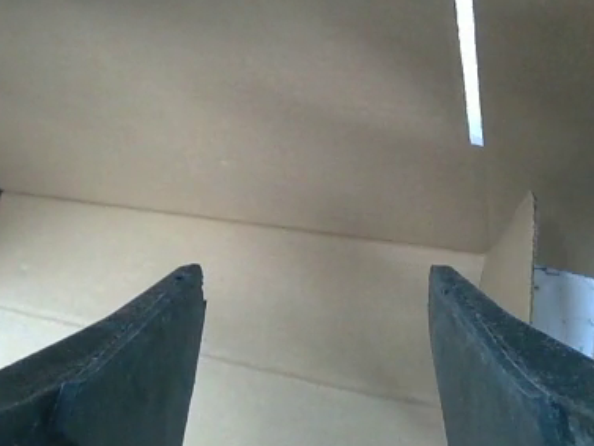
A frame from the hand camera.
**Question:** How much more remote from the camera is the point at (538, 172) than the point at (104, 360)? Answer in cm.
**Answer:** 9.5

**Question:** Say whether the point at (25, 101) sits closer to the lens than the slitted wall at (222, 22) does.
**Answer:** no

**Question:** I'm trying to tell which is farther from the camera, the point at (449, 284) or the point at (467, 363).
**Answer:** point at (449, 284)

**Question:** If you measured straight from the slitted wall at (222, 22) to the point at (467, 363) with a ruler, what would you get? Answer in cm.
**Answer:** 12.4

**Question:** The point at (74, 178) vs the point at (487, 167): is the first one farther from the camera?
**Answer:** yes

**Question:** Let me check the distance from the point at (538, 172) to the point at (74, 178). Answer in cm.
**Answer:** 20.7

